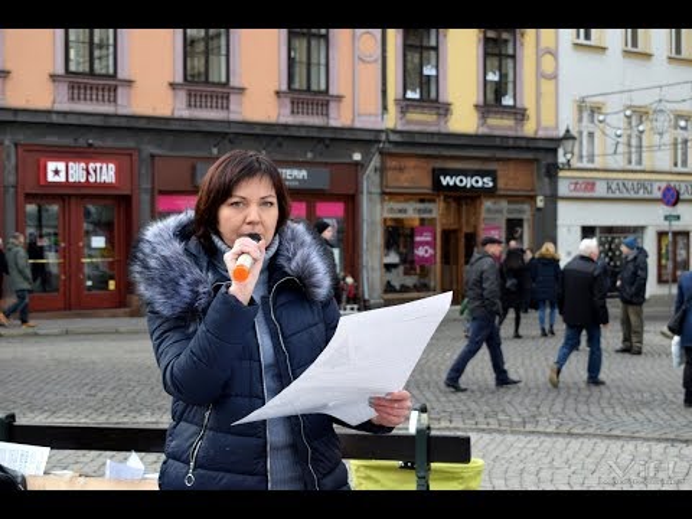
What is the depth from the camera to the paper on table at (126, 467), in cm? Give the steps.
Edge pixels: (104, 467), (144, 466)
Physical size across the line of sight ≈ 15.1 cm
Size in pixels = √((144 − 104)² + (467 − 466)²) = 40 px
Focal length ≈ 1050 px
Depth = focal length × physical size ÷ size in pixels = 1050 × 15.1 ÷ 40 = 396.4 cm
